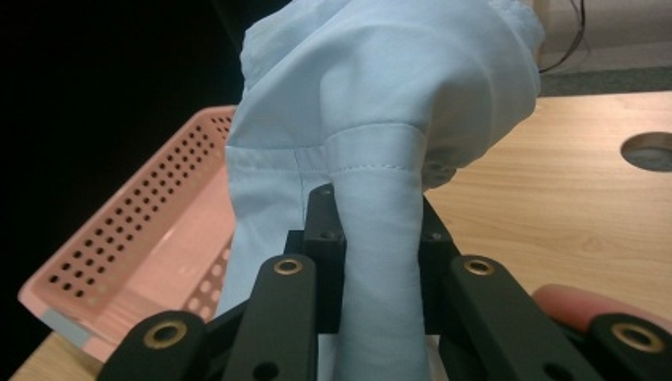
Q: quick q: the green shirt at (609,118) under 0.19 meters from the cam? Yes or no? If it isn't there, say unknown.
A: unknown
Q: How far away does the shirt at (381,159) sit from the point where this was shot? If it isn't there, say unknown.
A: 0.078 meters
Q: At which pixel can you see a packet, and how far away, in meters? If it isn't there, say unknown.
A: unknown
